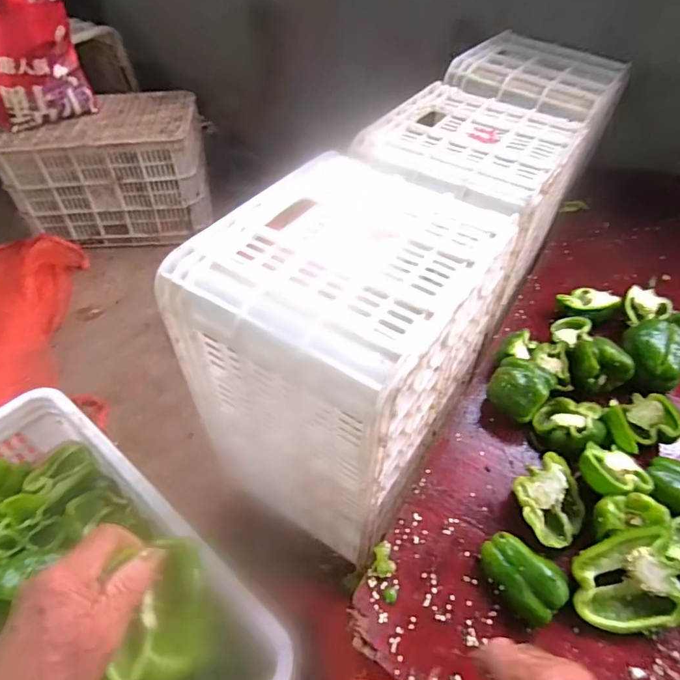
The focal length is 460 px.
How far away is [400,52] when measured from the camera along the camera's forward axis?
4.202 feet

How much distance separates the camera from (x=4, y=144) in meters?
1.168

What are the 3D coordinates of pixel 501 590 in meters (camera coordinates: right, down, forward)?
(0.168, 0.260, 0.479)

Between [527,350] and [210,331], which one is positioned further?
[527,350]

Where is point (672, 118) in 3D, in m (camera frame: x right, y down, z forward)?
(0.703, -0.469, 0.970)

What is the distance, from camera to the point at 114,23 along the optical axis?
5.563 feet

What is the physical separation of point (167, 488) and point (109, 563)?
21.91 inches

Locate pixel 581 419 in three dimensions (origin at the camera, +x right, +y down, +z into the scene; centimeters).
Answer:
(29.8, 9.8, 56.8)

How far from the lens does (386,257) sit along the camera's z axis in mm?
514

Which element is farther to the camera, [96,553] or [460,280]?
[460,280]

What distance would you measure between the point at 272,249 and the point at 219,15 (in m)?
1.433

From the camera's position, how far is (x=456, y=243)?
52.2 centimetres

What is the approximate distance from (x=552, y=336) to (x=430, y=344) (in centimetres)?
35.1

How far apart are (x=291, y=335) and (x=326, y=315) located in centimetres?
4.0

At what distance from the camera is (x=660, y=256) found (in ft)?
2.811

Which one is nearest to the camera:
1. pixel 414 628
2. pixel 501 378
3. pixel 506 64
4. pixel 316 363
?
pixel 316 363

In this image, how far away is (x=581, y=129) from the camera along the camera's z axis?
0.734m

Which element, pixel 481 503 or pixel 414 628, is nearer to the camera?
pixel 414 628

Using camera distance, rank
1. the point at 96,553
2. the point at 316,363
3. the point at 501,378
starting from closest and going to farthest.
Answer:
the point at 96,553
the point at 316,363
the point at 501,378

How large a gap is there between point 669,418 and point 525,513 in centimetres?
23.0

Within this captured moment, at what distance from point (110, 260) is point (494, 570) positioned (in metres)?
1.270

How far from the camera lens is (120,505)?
0.661m

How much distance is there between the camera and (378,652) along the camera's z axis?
45.4 centimetres
